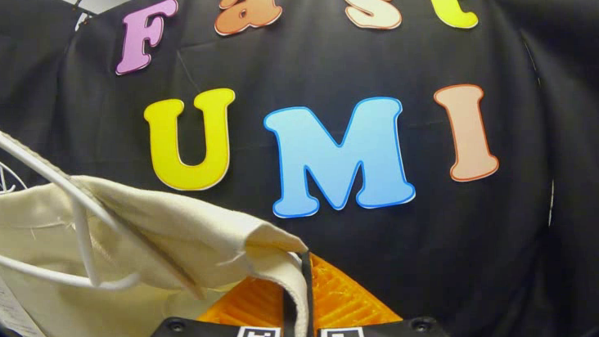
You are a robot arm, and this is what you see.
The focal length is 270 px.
What's the camera depth reading for the spot at pixel 303,204? In centimeters, please. Format: JSON Answer: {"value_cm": 63.2}
I'd like the distance from the camera to the spot at pixel 295,133. In centimeters, please. Format: JSON Answer: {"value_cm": 63.7}
Would the spot at pixel 398,271 be more than 160 cm from the camera in this shot? Format: JSON Answer: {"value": false}
Depth-wise, the spot at pixel 267,315 or the spot at pixel 218,70: which comes first? Format: JSON Answer: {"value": "spot at pixel 267,315"}
I'd like the distance from the camera to the spot at pixel 428,83. In centimeters, please. Format: JSON Answer: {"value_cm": 60.8}
please estimate depth for the spot at pixel 466,135
In centimeters, please. Format: JSON Answer: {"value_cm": 59.2}
